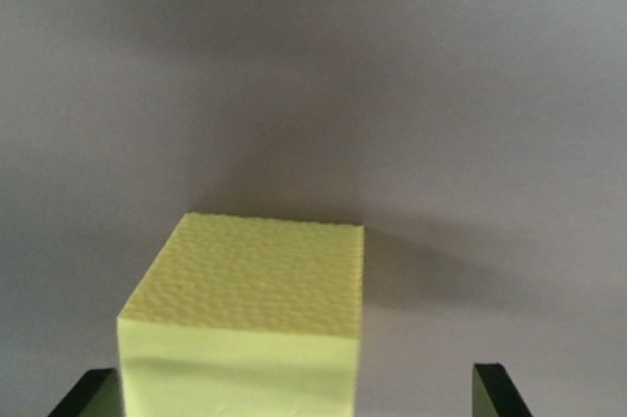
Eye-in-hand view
Question: What is the full left/right, up/down, forward/back move of the jaws toward the yellow block? Answer in metres.
Answer: Left 0.013m, up 0.021m, back 0.018m

